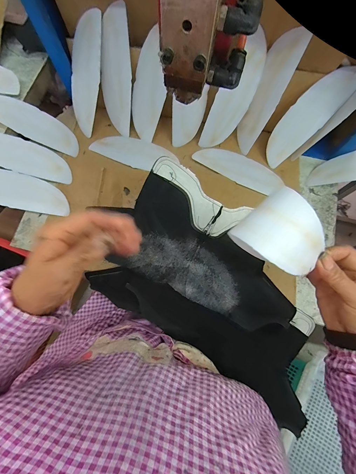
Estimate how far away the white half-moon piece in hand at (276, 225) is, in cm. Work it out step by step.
Edges: (256, 206), (312, 269)
Real span ~ 8.9 cm
Apparent span = sqrt((312 - 256)**2 + (269 - 206)**2) = 84 px
Focal length ~ 230 px
Depth = focal length * real span / apparent span = 230 * 8.9 / 84 = 24.4 cm
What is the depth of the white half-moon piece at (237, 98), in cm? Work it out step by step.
Edges: (262, 28), (202, 148)
Real span ~ 26.8 cm
Apparent span = sqrt((262 - 202)**2 + (148 - 28)**2) = 134 px
Depth = focal length * real span / apparent span = 230 * 26.8 / 134 = 46.0 cm
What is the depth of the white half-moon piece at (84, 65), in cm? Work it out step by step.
Edges: (90, 9), (86, 137)
Real span ~ 26.8 cm
Apparent span = sqrt((90 - 86)**2 + (137 - 9)**2) = 128 px
Depth = focal length * real span / apparent span = 230 * 26.8 / 128 = 48.2 cm
